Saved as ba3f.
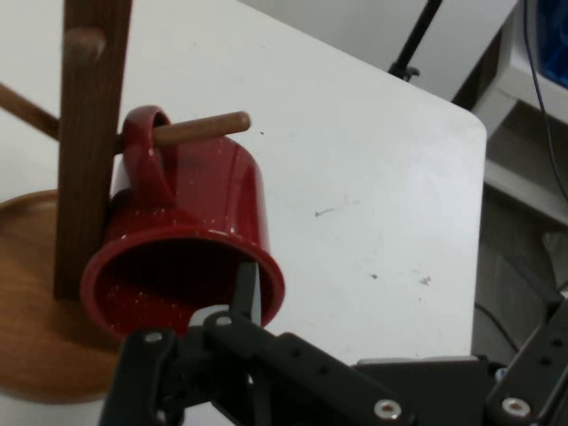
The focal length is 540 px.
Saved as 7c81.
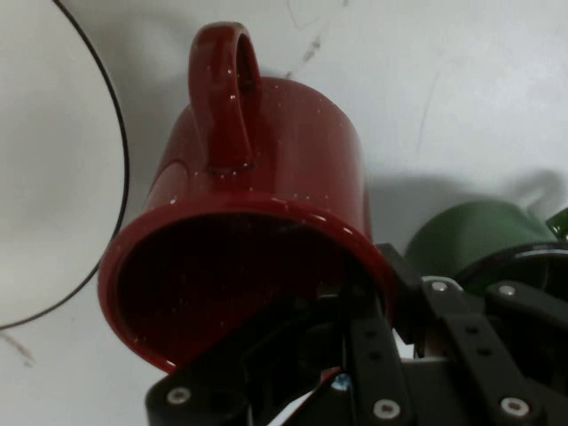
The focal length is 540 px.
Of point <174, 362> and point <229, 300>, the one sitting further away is point <229, 300>.
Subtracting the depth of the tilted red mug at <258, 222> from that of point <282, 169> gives -9 cm.
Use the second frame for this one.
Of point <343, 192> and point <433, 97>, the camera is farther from point <433, 97>.
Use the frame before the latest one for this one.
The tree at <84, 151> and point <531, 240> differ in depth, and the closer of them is the tree at <84, 151>.
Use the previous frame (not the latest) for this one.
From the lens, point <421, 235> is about 48 cm away.
